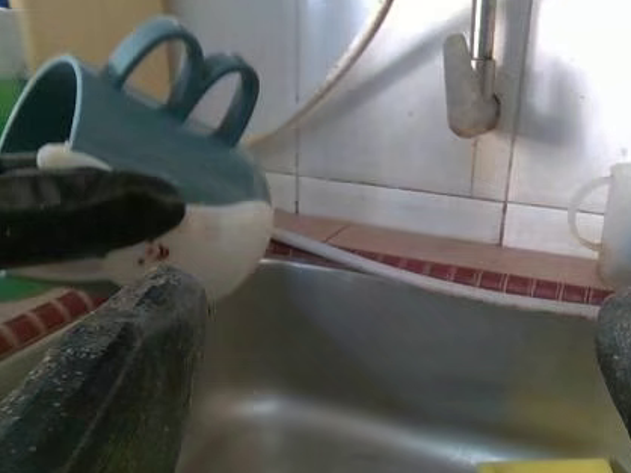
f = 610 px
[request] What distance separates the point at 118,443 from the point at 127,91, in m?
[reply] Just about 0.190 m.
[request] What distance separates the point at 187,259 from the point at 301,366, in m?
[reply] Just about 0.298 m.
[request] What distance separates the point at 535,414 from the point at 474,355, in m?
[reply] Just about 0.062 m.
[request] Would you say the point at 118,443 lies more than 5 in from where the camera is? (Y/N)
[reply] N.
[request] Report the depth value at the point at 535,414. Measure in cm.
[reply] It's roughly 43.2 cm from the lens.
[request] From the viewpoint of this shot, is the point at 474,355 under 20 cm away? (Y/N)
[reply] N.
